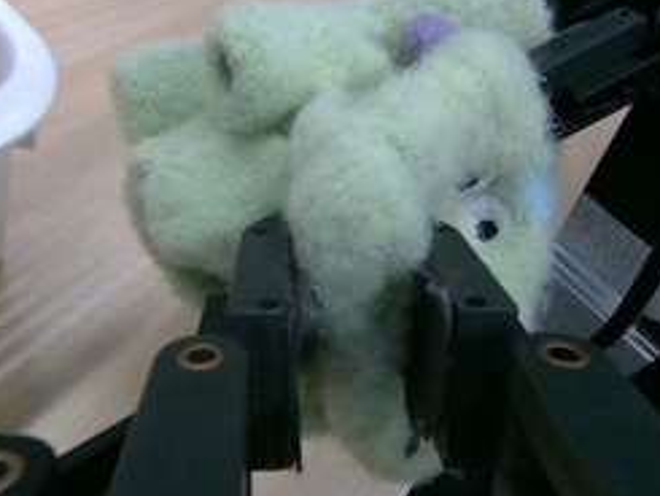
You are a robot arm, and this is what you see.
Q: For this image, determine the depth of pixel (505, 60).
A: 4.2 inches
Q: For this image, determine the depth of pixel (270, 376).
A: 2.9 inches
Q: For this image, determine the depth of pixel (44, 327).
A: 6.3 inches
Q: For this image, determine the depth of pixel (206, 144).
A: 3.8 inches
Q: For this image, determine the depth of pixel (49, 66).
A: 4.1 inches
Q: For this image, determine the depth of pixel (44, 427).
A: 5.9 inches
